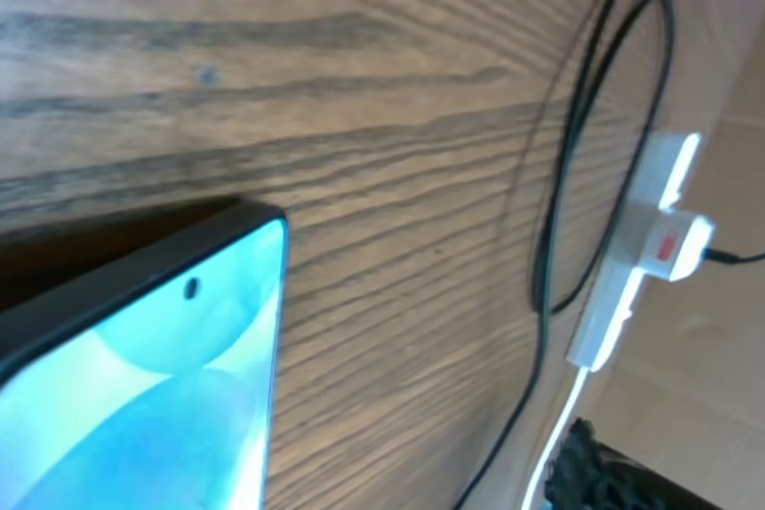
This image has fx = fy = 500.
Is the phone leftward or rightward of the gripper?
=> left
